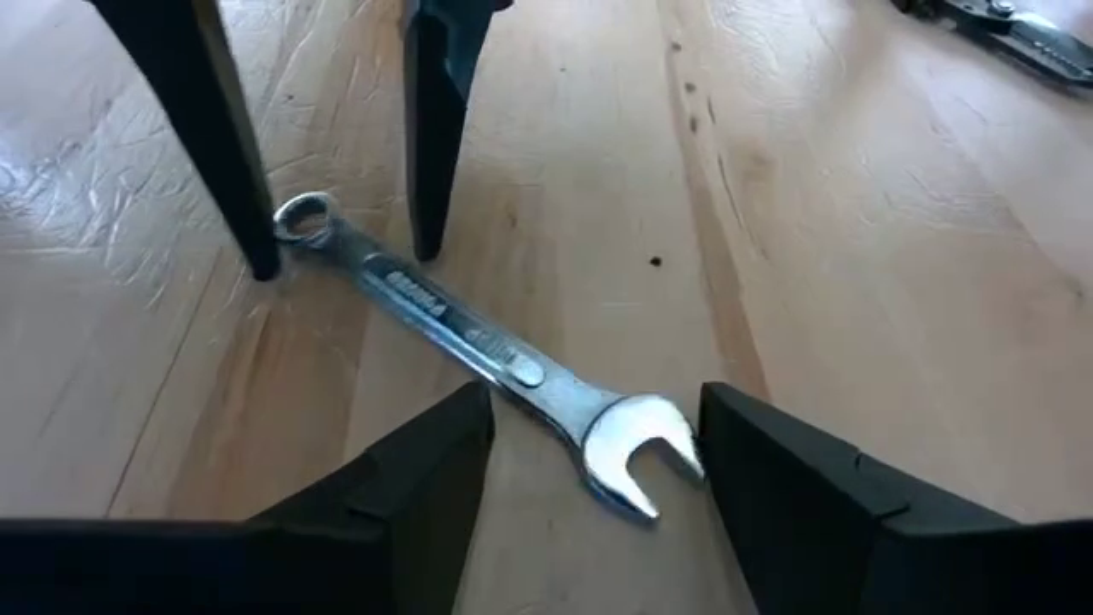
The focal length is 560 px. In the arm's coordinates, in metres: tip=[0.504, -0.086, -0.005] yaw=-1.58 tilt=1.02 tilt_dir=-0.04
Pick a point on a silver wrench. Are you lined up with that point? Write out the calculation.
Silver wrench: pixel (496, 349)
Spot straight below the gripper: (601, 408)
Gap right in the picture ~ -0.021 m
Gap up in the picture ~ 0.012 m
Picture right, in the arm's axes = (cos(yaw), sin(yaw)) = (cos(-1.58), sin(-1.58)) = (-0.009, -1.000)
Picture up, in the arm's axes = (-sin(yaw), cos(yaw)) = (1.000, -0.009)
Move = gap right * picture right + gap up * picture up = -0.021 * (-0.009, -1.000) + 0.012 * (1.000, -0.009) = (0.012, 0.021) m
New position = tip + move = (0.504, -0.086) + (0.012, 0.021) = (0.516, -0.065) m
Distance to move = sqrt(0.012**2 + 0.021**2) = 0.024 m
Lined up (within 0.02 m)? 0.024 >= 0.02, so no
